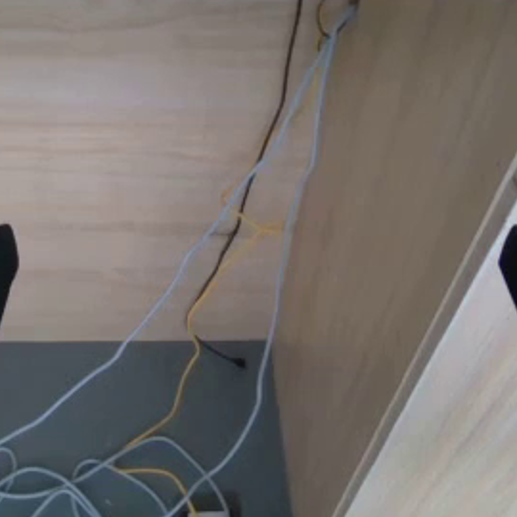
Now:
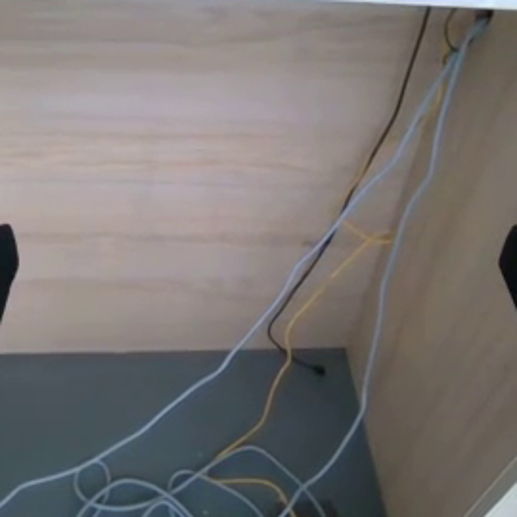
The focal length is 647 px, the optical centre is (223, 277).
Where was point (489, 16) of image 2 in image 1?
[356, 2]
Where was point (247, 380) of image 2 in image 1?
[161, 371]
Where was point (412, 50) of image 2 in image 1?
[290, 37]
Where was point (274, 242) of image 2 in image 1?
[181, 232]
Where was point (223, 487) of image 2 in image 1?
[127, 476]
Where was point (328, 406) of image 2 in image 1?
[244, 399]
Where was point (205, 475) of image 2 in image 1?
[111, 465]
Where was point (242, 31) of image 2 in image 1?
[116, 17]
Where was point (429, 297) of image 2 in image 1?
[319, 288]
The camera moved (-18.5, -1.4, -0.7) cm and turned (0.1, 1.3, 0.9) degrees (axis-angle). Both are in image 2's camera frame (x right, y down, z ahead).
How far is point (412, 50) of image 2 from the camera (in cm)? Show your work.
In image 1: (290, 37)
Lens distortion: small
With the camera's turn undone = (290, 37) rotated by (-0.1, -1.3, -0.9) degrees = (271, 38)
Shift in x = 271 - 412 = -141 px
Pixels from centre = 271 - 223 = 48 px
Depth = (focal length × move right - pixels from centre × move ahead) / shift = (647 × (-18.5) - 48 × (-0.7)) / (-141) = (-11969.5 - (-33.6)) / (-141) = -11935.9 / (-141) = 84.7 cm
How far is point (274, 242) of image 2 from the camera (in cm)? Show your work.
In image 1: (181, 232)
Lens distortion: small
With the camera's turn undone = (181, 232) rotated by (-0.1, -1.3, -0.9) degrees = (166, 234)
Shift in x = 166 - 274 = -108 px
Pixels from centre = 166 - 223 = -57 px
Depth = (focal length × move right - pixels from centre × move ahead) / shift = (647 × (-18.5) - (-57) × (-0.7)) / (-108) = (-11969.5 - 39.9) / (-108) = -12009.4 / (-108) = 111.2 cm
